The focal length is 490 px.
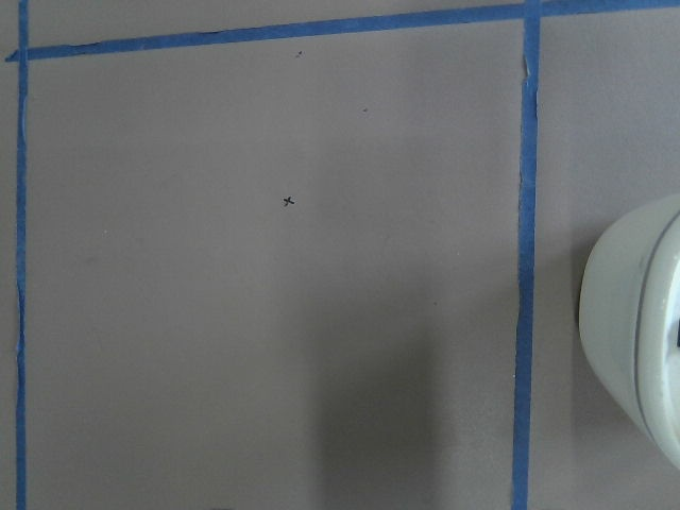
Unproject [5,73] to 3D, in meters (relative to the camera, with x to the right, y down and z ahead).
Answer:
(-0.286, -0.153, 0.417)

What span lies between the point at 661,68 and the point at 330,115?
0.214m

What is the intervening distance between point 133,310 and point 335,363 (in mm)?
169

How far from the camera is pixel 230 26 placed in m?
0.371

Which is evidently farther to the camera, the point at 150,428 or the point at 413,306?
the point at 150,428

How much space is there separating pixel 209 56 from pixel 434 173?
0.193 meters

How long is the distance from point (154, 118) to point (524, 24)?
0.913 feet

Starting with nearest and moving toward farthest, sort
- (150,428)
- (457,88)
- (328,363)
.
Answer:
(457,88) → (328,363) → (150,428)

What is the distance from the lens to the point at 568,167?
1.050ft

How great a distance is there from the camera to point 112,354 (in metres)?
0.398

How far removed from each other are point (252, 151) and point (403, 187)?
117mm

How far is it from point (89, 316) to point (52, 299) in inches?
1.50

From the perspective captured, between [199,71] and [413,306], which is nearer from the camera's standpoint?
[413,306]

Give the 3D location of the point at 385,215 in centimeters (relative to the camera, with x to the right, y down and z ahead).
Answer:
(3.1, -2.7, 34.7)

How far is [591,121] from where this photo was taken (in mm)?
316

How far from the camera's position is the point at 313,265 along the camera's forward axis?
360mm

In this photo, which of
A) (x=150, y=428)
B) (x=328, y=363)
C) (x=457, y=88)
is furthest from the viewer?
(x=150, y=428)

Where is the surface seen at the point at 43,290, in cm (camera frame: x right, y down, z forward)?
(-25.0, 3.1, 41.2)

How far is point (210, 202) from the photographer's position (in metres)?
0.377

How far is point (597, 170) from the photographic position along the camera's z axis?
31.6 cm

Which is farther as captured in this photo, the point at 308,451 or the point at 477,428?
the point at 308,451

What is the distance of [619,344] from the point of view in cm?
21.5

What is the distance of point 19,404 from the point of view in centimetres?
41.9
